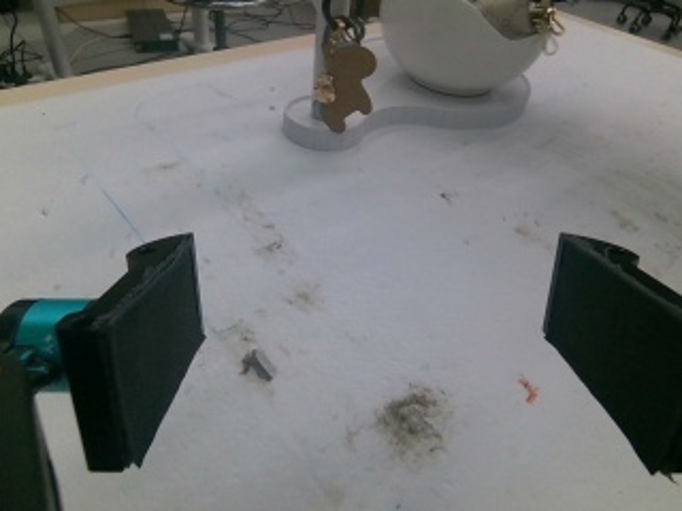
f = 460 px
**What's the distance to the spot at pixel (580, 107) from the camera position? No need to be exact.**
427 millimetres

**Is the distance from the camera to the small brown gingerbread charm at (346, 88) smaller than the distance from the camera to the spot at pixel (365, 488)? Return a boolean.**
false

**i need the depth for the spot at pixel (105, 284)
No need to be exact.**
215 millimetres

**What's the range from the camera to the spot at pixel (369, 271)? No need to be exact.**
240 millimetres

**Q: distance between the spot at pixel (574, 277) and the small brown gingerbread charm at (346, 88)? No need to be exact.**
228 millimetres

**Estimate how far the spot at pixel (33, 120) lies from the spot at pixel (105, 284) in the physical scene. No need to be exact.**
177 millimetres

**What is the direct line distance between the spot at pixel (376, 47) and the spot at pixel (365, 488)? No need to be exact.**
400 millimetres

